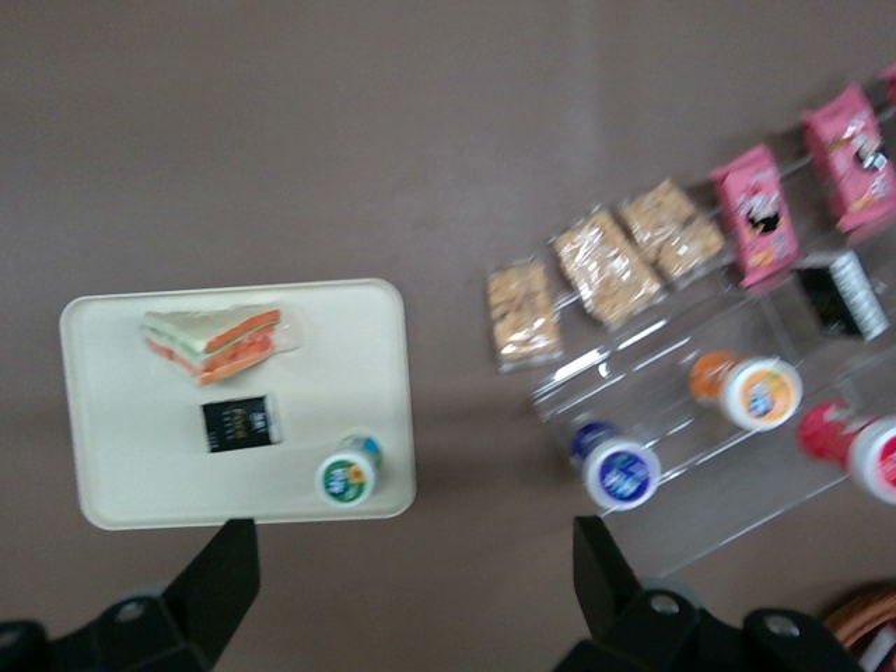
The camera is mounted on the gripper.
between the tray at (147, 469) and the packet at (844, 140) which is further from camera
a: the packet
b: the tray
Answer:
b
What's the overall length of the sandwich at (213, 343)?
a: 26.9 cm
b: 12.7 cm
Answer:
b
